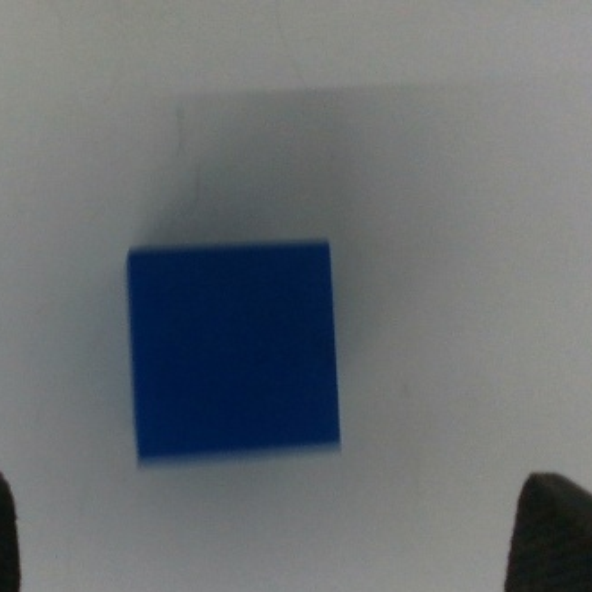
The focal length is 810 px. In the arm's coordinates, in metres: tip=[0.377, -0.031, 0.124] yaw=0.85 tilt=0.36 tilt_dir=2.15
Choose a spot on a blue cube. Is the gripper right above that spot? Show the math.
Blue cube: at (233, 351)
Where the gripper would land: (207, 437)
Offset right in the picture ~ 0.006 m
Offset up in the picture ~ 0.023 m
Picture right, in the arm's axes = (cos(yaw), sin(yaw)) = (cos(0.85), sin(0.85)) = (0.660, 0.751)
Picture up, in the arm's axes = (-sin(yaw), cos(yaw)) = (-0.751, 0.660)
Move = offset right * picture right + offset up * picture up = 0.006 * (0.660, 0.751) + 0.023 * (-0.751, 0.660) = (-0.013, 0.020) m
Goal = tip + move = (0.377, -0.031) + (-0.013, 0.020) = (0.364, -0.011) m
Length of the move = sqrt((-0.013)**2 + 0.020**2) = 0.024 m
Lined up (within 0.02 m)? 0.024 >= 0.02, so no
